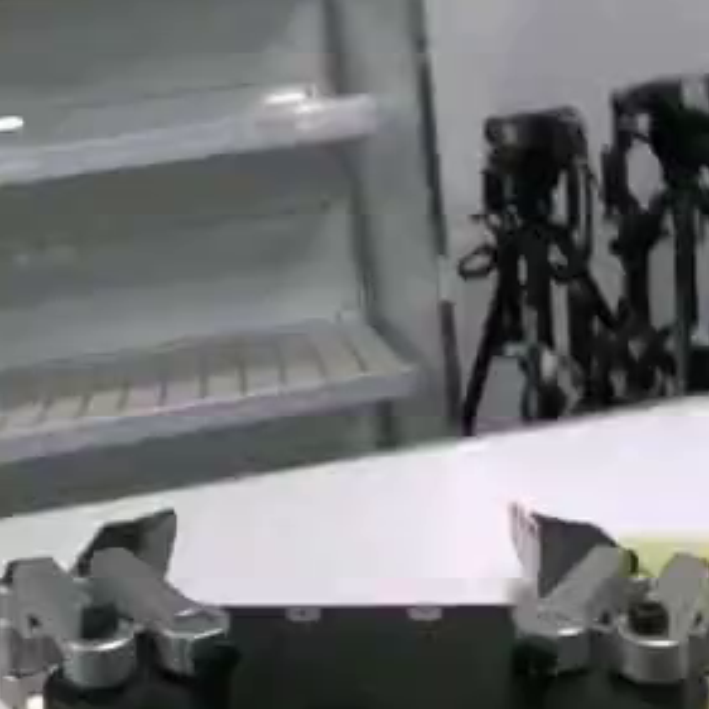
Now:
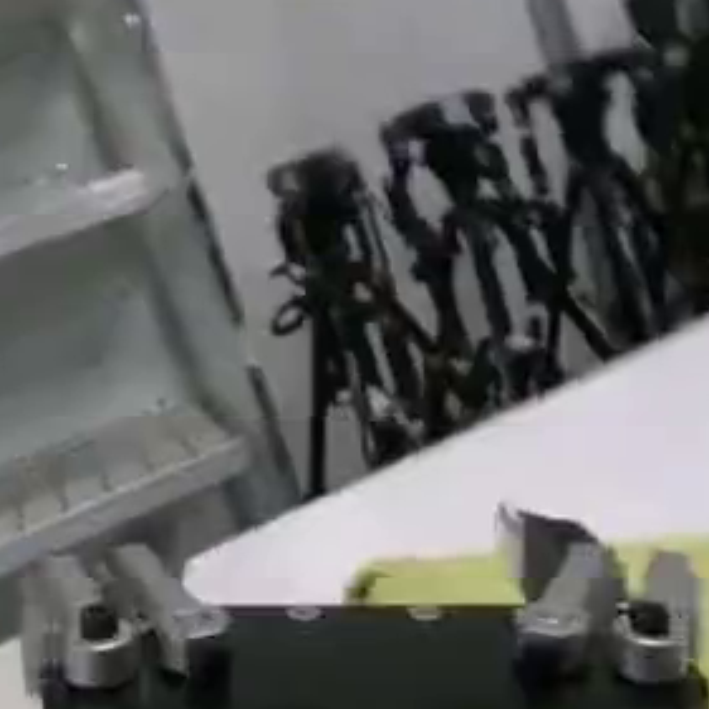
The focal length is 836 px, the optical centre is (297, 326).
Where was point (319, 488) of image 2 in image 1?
[468, 430]
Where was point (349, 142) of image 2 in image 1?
[582, 106]
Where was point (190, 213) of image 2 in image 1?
[418, 145]
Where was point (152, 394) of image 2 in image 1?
[333, 306]
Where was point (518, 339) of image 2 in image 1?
[700, 334]
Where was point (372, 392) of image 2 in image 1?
[544, 351]
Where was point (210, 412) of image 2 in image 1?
[383, 334]
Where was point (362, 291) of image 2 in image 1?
[555, 253]
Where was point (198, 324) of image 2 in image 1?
[394, 251]
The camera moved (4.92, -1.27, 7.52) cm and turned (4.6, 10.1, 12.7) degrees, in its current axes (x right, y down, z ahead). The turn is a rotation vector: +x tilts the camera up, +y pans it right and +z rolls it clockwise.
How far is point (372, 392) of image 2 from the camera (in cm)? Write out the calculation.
In image 1: (544, 351)
Lens distortion: small
Without the rotation = (544, 351) rotated by (-4.6, -10.1, -12.7) degrees = (399, 379)
Parallax in x = 399 − 372 = 27 px
Pixels from centre = 399 − 297 = 102 px
Depth = (focal length × move right − pixels from centre × move ahead) / parallax = (836 × 4.92 − 102 × 7.52) / 27 = (4113.12 − 767.04) / 27 = 3346.08 / 27 = 123.9 cm
